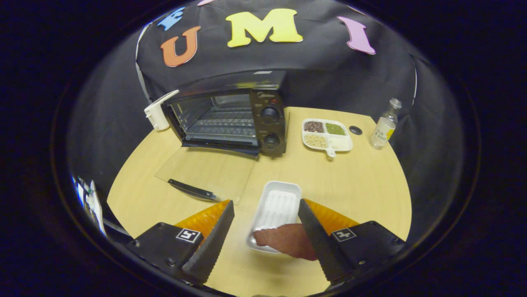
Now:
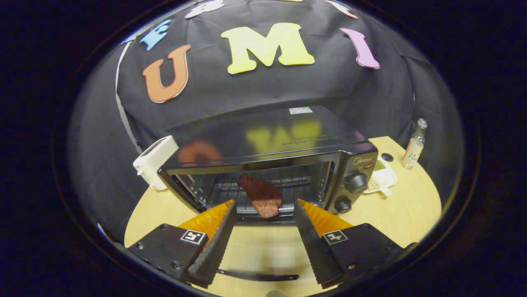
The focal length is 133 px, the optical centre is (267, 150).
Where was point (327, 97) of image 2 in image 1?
[307, 68]
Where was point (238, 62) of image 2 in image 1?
[236, 38]
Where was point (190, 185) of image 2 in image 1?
[178, 114]
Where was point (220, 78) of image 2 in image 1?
[222, 50]
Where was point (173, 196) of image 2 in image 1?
[171, 133]
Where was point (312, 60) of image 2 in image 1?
[300, 39]
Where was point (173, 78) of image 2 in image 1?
[185, 50]
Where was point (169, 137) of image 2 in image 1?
[176, 90]
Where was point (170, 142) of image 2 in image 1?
[176, 93]
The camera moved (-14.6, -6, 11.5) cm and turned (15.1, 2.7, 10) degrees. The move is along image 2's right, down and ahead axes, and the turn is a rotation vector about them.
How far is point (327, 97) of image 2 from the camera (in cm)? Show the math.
Match in image 1: (307, 68)
Lens distortion: too large to triangulate
Depth by eye ≈ 47.2 cm
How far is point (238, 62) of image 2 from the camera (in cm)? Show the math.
Match in image 1: (236, 38)
Lens distortion: too large to triangulate
Depth by eye ≈ 40.7 cm
